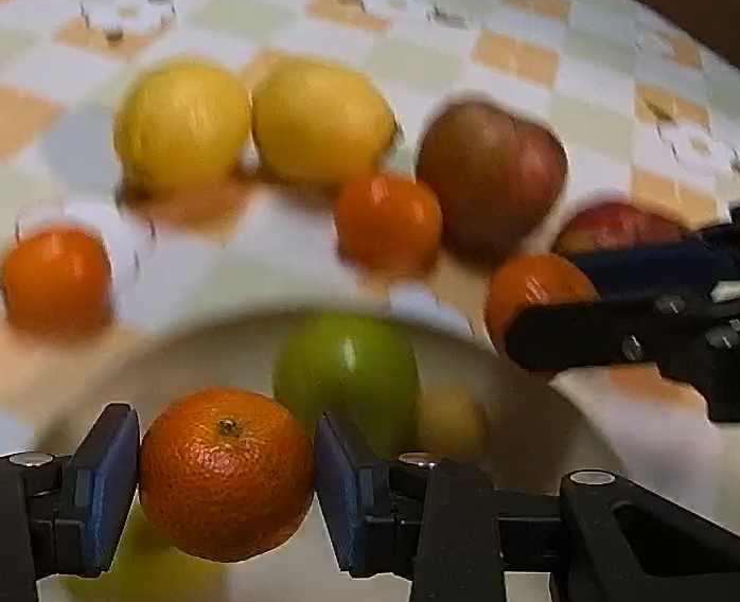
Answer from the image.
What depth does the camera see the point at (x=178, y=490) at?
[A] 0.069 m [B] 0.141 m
B
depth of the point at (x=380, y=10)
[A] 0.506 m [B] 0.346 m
A
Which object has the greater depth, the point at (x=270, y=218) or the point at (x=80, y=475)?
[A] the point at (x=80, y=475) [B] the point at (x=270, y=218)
B
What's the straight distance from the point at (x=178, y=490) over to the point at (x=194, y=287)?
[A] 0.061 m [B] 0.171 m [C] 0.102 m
B
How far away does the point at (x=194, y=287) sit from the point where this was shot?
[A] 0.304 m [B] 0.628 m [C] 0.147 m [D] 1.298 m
A
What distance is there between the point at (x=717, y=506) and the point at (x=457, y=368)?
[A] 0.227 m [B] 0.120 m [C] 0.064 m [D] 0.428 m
B
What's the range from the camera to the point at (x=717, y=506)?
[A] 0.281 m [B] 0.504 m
A
